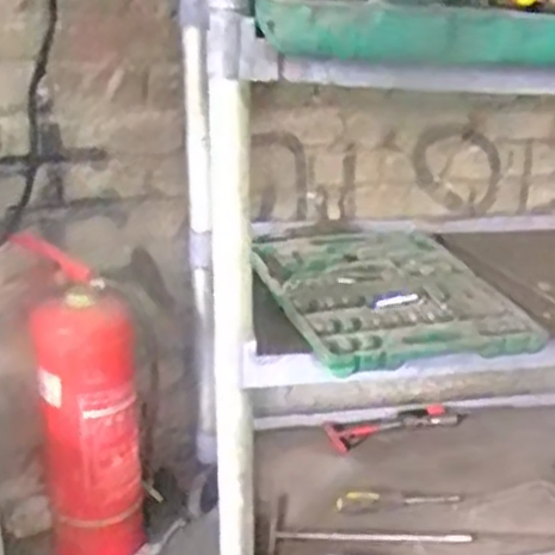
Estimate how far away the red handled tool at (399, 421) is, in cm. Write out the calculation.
Opposite edges: (330, 439), (462, 414)
True span parallel to the image plane ≈ 22.9 cm
Apparent span = √((462 − 330)² + (439 − 414)²) = 134 px
Focal length ≈ 920 px
Depth = focal length × true span / apparent span = 920 × 22.9 / 134 = 157.2 cm
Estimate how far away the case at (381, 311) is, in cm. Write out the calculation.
Opposite edges: (252, 243), (547, 335)
True span parallel to the image plane ≈ 39.7 cm
Apparent span = √((547 − 252)² + (335 − 243)²) = 309 px
Depth = focal length × true span / apparent span = 920 × 39.7 / 309 = 118.2 cm
